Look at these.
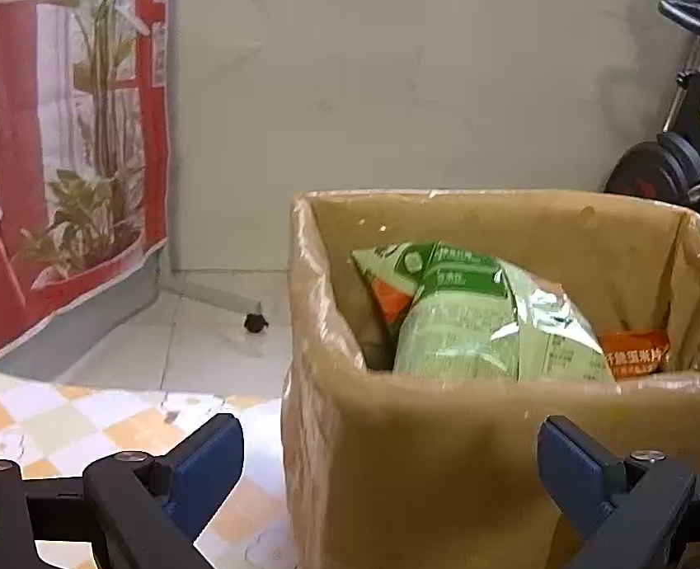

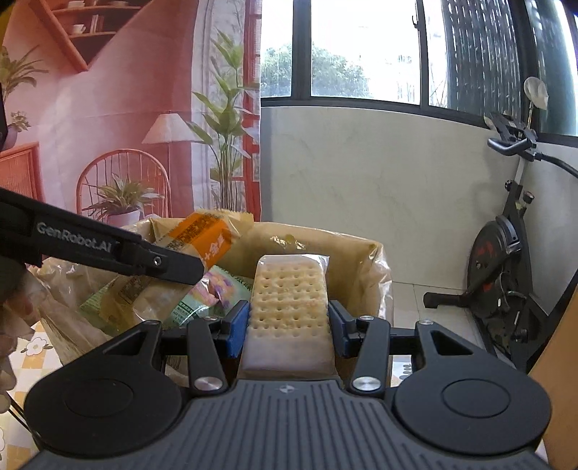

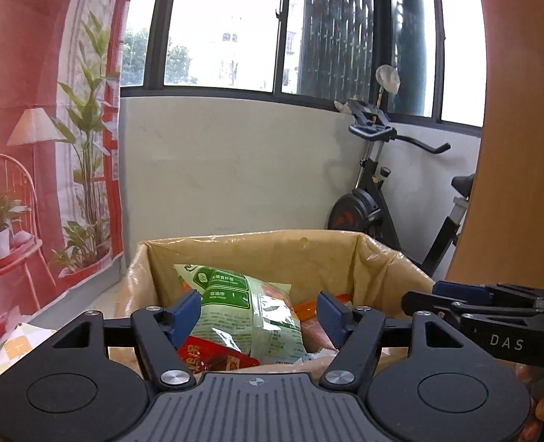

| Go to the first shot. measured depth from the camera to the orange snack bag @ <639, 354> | 0.390 m. |
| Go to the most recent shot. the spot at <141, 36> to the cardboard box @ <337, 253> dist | 1.679 m. |
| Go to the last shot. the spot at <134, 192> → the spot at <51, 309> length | 0.803 m. |
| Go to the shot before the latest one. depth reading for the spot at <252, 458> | 0.035 m. |
